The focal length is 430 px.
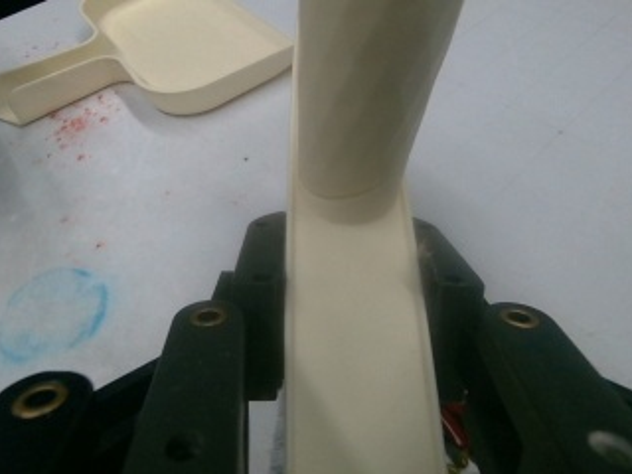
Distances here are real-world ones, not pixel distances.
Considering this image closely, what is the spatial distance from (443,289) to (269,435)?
9.8 centimetres

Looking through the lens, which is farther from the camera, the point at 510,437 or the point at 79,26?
the point at 79,26

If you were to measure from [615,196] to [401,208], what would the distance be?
148 millimetres

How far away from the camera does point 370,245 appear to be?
0.306 feet

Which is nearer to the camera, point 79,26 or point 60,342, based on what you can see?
point 60,342

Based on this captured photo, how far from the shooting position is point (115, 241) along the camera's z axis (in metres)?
0.20

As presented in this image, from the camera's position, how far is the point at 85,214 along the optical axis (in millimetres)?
214

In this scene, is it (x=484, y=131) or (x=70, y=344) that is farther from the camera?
(x=484, y=131)

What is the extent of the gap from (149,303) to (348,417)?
5.27 inches

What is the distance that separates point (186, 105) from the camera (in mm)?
242

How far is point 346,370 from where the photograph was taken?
0.251ft

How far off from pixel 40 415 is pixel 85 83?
0.27 m

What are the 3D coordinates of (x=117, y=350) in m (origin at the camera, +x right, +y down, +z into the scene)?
(-0.080, 0.046, 0.170)

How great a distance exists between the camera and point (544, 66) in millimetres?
252

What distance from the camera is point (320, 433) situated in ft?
0.23

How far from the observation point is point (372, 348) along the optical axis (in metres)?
0.08

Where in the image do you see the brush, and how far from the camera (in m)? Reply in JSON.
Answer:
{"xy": [358, 326], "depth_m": 0.082}

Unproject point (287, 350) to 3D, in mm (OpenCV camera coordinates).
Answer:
(-5, 21, 79)
